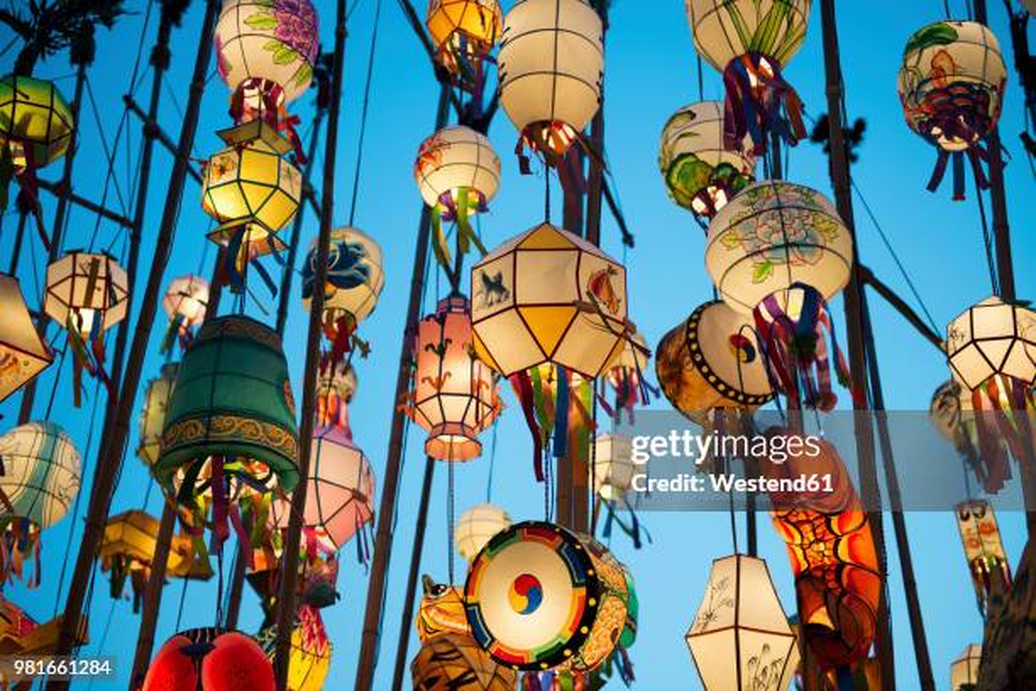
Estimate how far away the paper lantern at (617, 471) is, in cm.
511.3
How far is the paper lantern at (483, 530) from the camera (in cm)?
547.3
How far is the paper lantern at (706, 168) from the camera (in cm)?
360.9
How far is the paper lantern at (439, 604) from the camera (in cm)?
311.9
